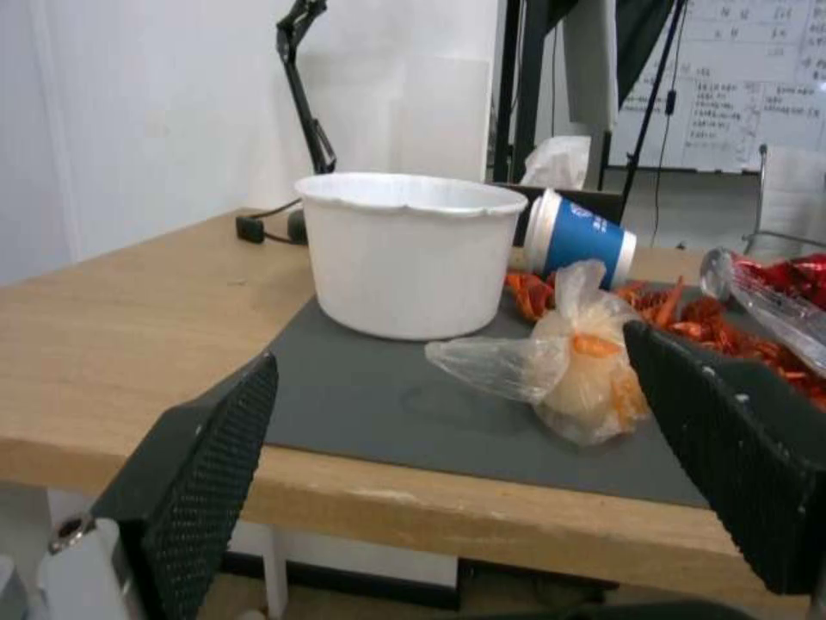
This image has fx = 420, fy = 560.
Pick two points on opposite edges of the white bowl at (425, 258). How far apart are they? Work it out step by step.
True span ≈ 17.9 cm
Opposite edges: (310, 248), (506, 266)
Span in pixels = sqrt((506 - 310)^2 + (266 - 248)^2) = 197 px
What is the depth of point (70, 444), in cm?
24.2
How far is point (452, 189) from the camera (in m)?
0.517
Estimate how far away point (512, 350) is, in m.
0.259
